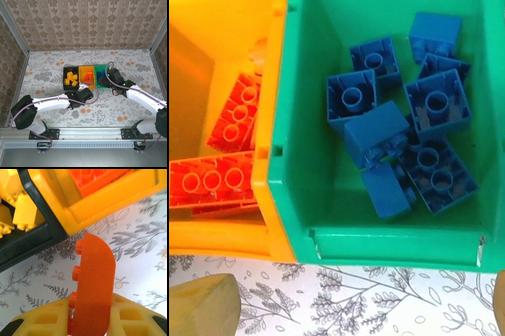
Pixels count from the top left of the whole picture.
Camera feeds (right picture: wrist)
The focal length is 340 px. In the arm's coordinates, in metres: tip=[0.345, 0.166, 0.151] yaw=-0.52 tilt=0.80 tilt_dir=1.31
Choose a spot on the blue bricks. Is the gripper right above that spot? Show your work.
Blue bricks: at (405, 131)
Where the gripper would land: (421, 278)
Gap right in the picture ≈ 0.004 m
Gap up in the picture ≈ 0.078 m
Picture right, in the arm's axes = (cos(yaw), sin(yaw)) = (cos(-0.52), sin(-0.52)) = (0.868, -0.497)
Picture up, in the arm's axes = (-sin(yaw), cos(yaw)) = (0.497, 0.868)
Move = gap right * picture right + gap up * picture up = 0.004 * (0.868, -0.497) + 0.078 * (0.497, 0.868) = (0.042, 0.066) m
Goal = tip + move = (0.345, 0.166) + (0.042, 0.066) = (0.387, 0.232) m
Distance to move = sqrt(0.042^2 + 0.066^2) = 0.078 m
Lined up (within 0.02 m)? 0.078 >= 0.02, so no
